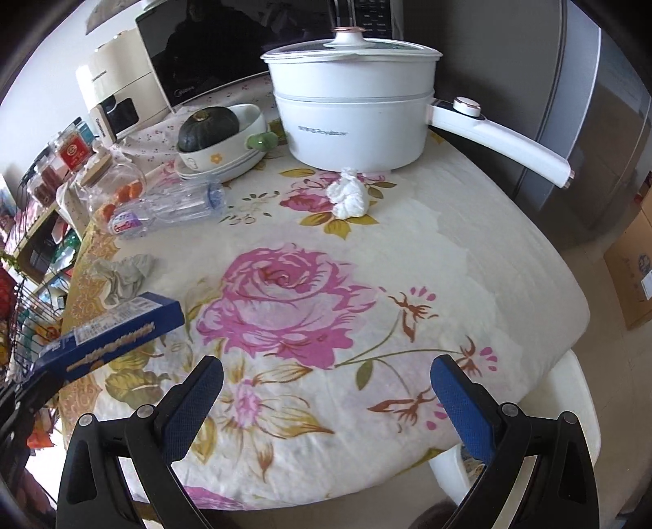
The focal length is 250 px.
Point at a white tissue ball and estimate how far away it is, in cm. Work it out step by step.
Pixel: (349, 195)
Endpoints: (331, 203), (365, 186)
Size in the image = sqrt((365 - 331)^2 + (203 - 186)^2) = 38 px
Real size ≈ 4.2 cm
Distance from the camera = focal length * real size / size in the image = 250 * 4.2 / 38 = 27.6 cm
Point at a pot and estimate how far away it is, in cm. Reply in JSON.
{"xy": [355, 118], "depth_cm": 23.0}
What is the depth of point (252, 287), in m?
0.248
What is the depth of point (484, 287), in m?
0.219
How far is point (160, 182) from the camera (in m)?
0.390
